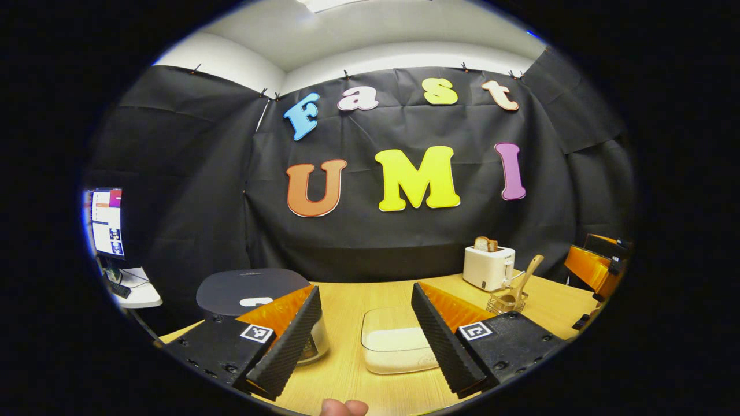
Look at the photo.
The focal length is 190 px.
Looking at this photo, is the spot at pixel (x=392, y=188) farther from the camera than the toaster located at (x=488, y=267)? Yes.
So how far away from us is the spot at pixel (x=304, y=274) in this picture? Roughly 75.3 cm.
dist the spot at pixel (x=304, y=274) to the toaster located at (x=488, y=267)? Roughly 73.9 cm.
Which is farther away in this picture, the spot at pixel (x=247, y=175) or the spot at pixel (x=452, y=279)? The spot at pixel (x=247, y=175).
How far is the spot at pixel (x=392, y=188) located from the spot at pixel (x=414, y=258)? Roughly 33.3 cm.
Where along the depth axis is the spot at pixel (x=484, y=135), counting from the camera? Roughly 64.5 cm.
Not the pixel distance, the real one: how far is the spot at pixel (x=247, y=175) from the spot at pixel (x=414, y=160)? Roughly 89.5 cm.
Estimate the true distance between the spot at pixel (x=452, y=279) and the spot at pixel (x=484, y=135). Roughly 72.5 cm.
